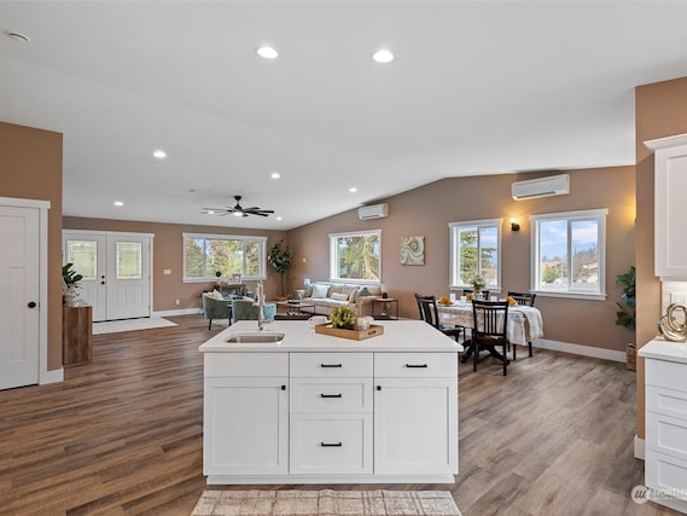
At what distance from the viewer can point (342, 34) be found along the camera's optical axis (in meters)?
2.25

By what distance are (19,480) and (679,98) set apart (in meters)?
5.02

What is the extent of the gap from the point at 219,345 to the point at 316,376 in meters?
0.63

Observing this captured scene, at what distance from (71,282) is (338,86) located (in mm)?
4716

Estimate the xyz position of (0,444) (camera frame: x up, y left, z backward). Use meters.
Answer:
(-1.40, 2.59, -2.73)

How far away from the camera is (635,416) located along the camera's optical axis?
3.37 meters

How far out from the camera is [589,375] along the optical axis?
4590 millimetres

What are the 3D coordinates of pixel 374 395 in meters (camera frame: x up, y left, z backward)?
(-0.83, -0.19, -2.24)

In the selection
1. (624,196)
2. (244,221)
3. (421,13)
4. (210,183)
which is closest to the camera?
(421,13)

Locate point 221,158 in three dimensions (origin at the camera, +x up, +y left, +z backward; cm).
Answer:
(144, 178, -535)

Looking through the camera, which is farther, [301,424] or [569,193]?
[569,193]

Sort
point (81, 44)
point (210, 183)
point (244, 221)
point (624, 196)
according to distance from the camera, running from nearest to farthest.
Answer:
point (81, 44) → point (624, 196) → point (210, 183) → point (244, 221)

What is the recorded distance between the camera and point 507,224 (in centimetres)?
641

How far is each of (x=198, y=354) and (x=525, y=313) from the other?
456cm

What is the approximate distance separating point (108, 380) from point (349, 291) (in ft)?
18.0

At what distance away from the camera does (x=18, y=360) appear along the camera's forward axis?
389cm

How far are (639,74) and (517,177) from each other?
3.83 meters

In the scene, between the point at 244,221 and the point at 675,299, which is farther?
the point at 244,221

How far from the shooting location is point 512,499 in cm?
219

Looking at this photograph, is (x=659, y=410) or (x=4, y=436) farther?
(x=4, y=436)

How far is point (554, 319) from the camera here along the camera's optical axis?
231 inches

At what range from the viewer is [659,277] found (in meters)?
2.54

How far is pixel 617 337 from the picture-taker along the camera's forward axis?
17.2ft
